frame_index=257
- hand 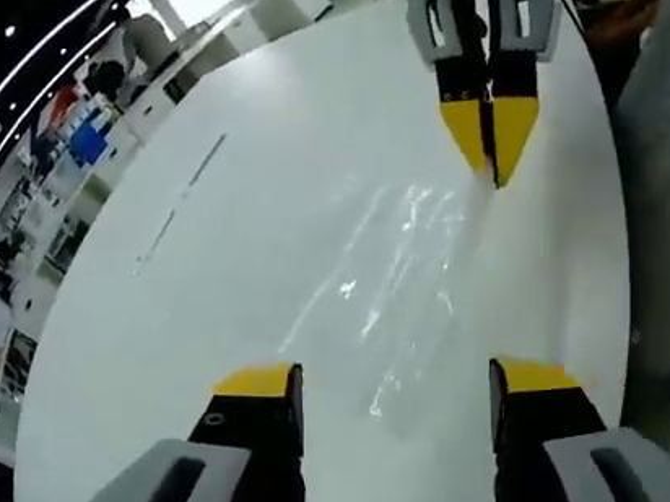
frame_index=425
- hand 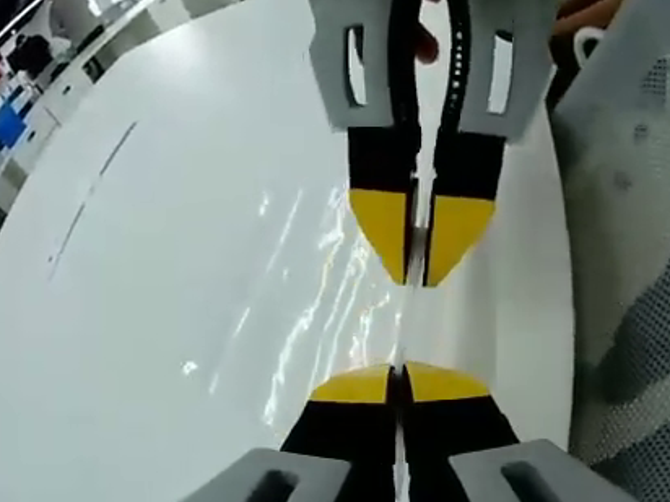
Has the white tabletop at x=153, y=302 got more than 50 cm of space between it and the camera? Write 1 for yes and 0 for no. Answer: 0
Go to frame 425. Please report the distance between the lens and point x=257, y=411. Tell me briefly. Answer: It's roughly 19.8 cm from the lens.
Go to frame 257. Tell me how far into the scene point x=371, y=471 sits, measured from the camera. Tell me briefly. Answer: Around 18.0 cm.
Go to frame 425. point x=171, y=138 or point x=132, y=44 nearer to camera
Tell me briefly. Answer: Going with point x=171, y=138.
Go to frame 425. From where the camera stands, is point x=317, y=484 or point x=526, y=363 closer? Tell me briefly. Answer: Point x=317, y=484, by the look of it.
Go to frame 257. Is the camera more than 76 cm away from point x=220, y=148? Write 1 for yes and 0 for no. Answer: 0
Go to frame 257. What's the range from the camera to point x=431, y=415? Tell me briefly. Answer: That's 18.1 cm.
